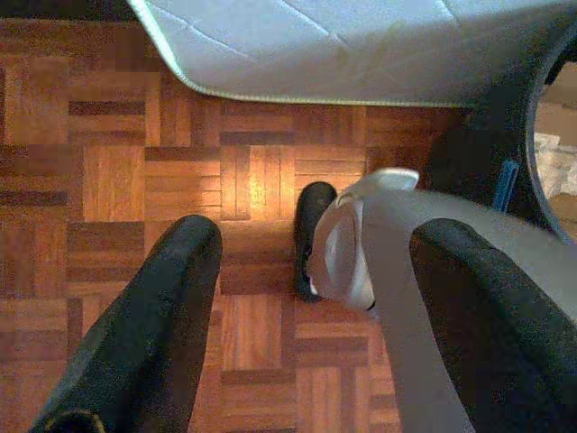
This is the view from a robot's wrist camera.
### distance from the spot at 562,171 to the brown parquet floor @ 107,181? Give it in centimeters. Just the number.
64.3

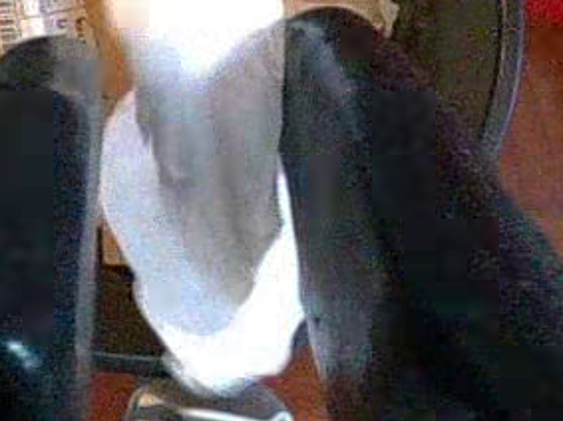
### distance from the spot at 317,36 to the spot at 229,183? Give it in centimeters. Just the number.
2.2

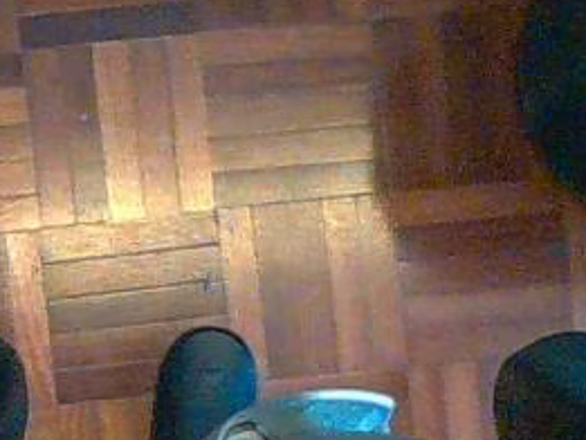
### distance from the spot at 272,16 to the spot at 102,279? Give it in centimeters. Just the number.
21.6

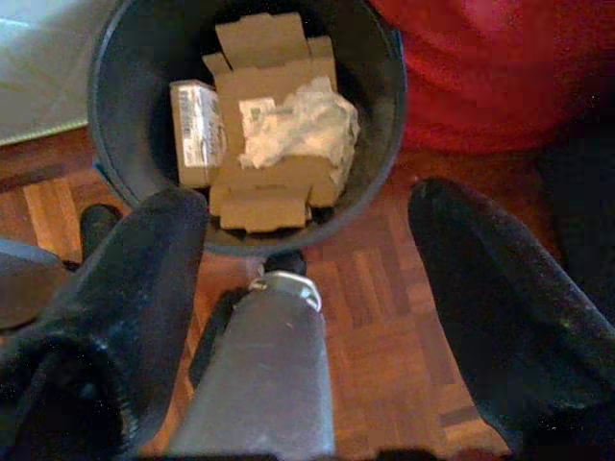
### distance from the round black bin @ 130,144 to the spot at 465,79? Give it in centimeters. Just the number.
34.4

